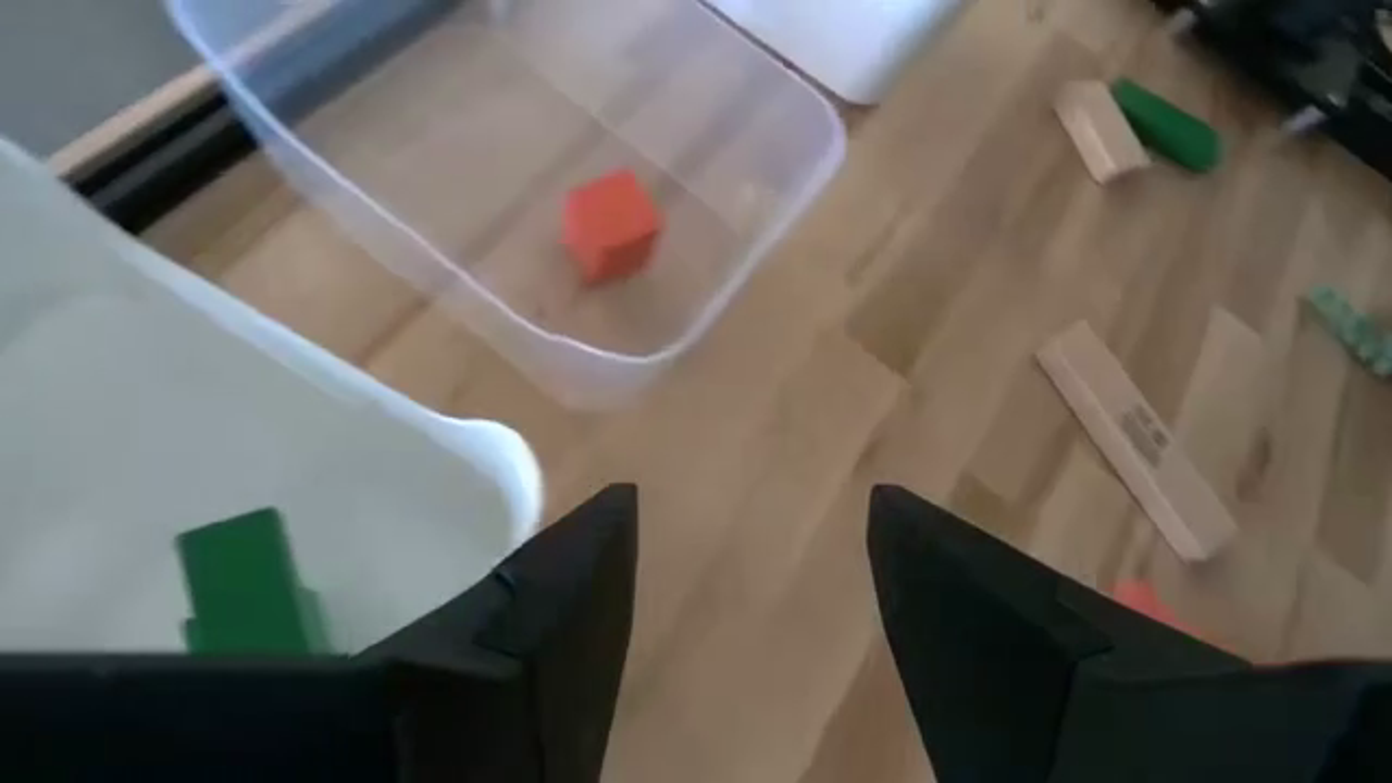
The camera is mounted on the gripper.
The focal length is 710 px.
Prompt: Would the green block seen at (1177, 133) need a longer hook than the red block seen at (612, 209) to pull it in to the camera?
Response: Yes

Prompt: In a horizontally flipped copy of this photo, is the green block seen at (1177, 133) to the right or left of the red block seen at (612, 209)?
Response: Left

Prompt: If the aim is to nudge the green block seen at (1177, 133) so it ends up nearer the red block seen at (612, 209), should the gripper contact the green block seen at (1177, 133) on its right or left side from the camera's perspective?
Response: Right

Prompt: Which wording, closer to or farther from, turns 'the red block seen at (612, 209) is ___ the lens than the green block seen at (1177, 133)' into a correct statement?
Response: Closer to

